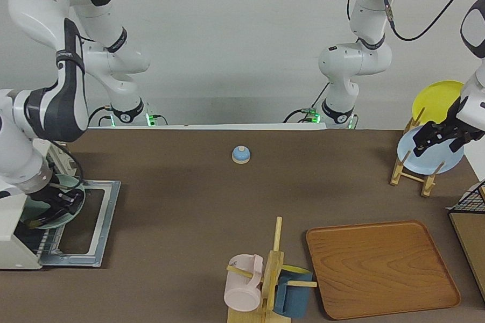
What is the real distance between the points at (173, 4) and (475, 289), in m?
1.538
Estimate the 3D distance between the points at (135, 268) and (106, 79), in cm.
66.8
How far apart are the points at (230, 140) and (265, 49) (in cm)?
71.0
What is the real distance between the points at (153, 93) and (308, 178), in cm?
113.4
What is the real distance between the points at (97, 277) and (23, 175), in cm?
37.1
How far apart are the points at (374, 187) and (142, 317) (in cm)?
81.3
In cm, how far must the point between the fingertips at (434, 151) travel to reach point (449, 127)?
10.8
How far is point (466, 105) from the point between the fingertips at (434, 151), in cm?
20.8
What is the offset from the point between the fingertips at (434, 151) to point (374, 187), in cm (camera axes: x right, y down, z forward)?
-0.2, 8.0, 31.9
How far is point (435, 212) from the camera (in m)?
1.048
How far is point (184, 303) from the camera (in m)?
0.867
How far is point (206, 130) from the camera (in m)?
1.240
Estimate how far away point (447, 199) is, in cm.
107.9
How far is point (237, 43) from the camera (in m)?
1.624
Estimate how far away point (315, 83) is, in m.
1.835
